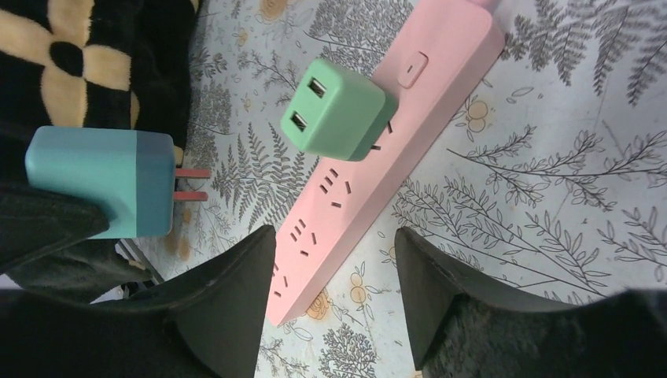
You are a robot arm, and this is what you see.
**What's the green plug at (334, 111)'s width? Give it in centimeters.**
4.9 cm

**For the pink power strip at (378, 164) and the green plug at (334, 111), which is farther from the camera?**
the pink power strip

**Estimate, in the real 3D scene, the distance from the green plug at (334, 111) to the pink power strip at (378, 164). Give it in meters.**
0.046 m

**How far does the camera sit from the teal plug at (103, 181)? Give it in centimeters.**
12.2 cm

